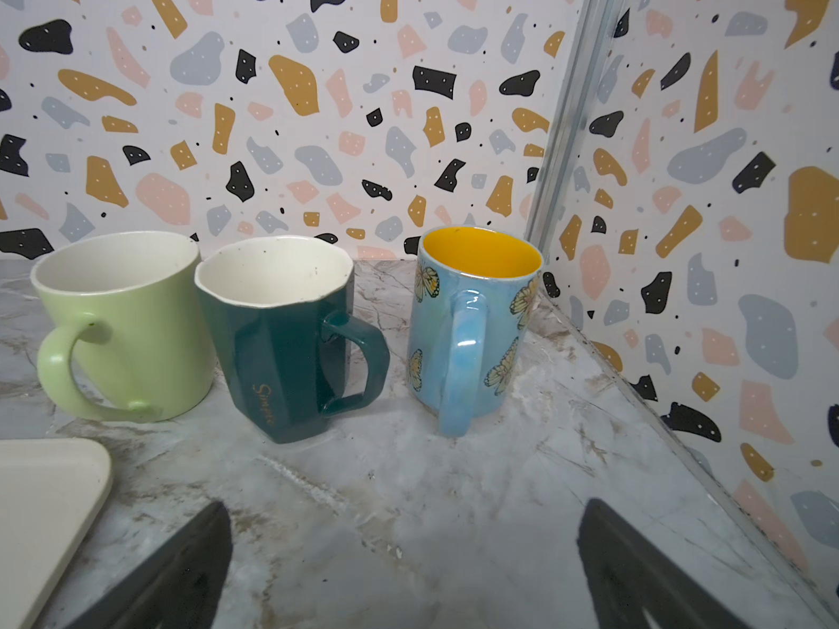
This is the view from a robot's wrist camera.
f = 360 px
- Which is closer, the green mug at pixel (94, 297) or the handle at pixel (462, 383), to the gripper fingertips?
1: the handle
2: the green mug
- 1
